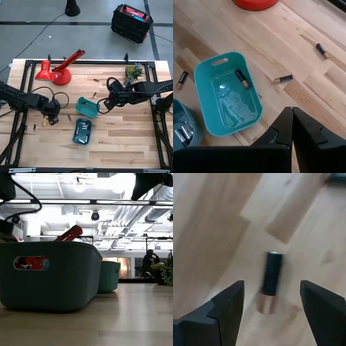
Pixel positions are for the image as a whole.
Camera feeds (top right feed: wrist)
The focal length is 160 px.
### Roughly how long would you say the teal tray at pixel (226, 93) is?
15.9 centimeters

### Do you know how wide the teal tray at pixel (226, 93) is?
11.1 centimeters

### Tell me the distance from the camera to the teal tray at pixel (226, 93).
35.0 centimeters

